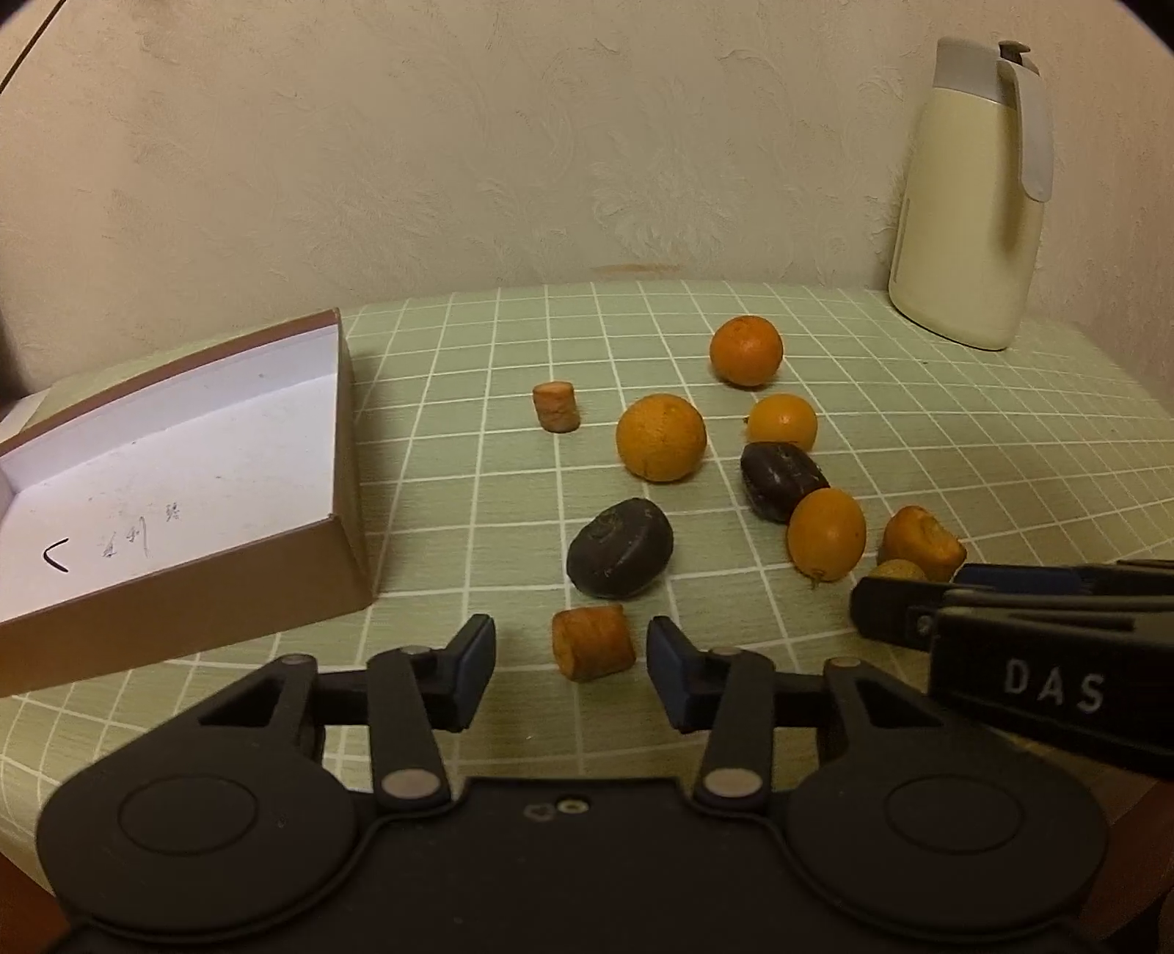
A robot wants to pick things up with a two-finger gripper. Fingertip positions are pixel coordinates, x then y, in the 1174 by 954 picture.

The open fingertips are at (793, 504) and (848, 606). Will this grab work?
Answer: Yes

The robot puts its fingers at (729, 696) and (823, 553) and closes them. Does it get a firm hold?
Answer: No

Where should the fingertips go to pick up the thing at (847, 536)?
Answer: [[793, 492], [838, 625]]

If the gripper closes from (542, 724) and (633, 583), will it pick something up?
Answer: No

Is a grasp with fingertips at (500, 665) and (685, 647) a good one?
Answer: Yes

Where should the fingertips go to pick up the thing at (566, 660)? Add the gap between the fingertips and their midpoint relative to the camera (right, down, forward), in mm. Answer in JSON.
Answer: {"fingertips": [[500, 652], [686, 652]], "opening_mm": 61, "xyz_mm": [5, 51, 172]}

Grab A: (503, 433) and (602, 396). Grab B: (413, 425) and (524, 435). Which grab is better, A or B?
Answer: A

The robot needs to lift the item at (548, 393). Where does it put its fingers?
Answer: [[517, 418], [598, 413]]

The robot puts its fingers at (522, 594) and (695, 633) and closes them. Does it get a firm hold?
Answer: No

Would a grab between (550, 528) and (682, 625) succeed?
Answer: Yes

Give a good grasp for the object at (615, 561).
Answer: [[537, 563], [698, 569]]

